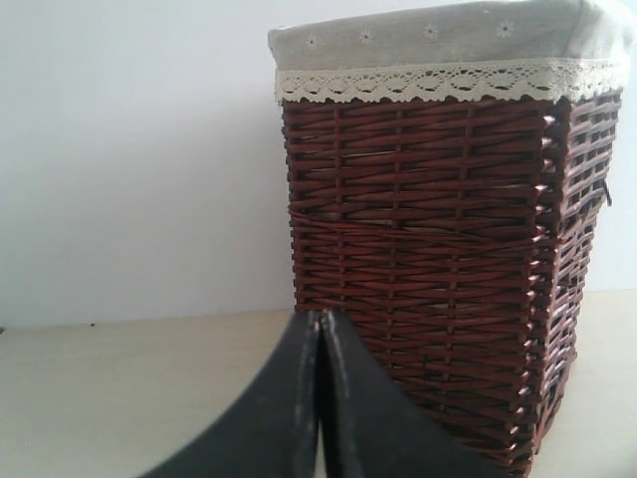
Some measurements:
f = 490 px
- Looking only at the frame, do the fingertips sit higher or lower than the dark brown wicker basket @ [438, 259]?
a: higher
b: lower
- b
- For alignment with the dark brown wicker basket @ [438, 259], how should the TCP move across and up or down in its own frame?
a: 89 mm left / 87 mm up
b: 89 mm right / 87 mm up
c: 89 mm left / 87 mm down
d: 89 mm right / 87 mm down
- d
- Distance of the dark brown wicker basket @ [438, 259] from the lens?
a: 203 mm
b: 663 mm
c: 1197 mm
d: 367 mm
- d
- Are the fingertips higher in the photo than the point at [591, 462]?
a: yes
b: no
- a
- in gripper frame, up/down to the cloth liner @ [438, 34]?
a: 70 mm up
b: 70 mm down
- a
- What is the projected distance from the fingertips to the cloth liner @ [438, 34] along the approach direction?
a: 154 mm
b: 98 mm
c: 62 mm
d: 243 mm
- d
